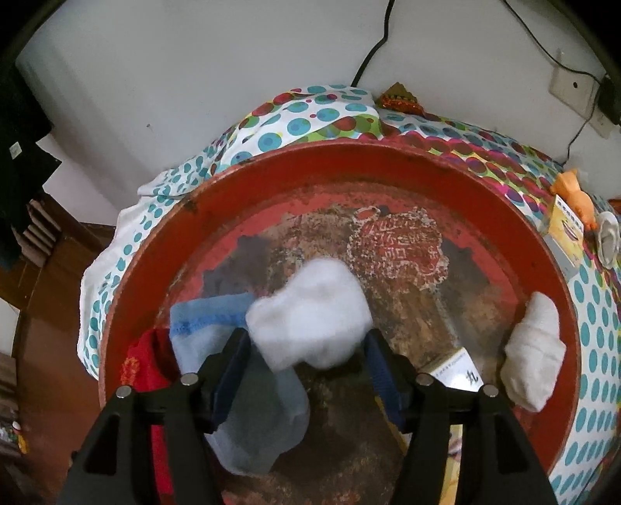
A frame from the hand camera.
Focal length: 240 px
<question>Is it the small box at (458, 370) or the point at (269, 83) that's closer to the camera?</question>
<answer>the small box at (458, 370)</answer>
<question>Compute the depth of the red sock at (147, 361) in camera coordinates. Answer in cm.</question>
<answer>9.3 cm</answer>
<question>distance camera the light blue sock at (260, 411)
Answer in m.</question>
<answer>0.090 m</answer>
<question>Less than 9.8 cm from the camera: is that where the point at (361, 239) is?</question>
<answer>no</answer>
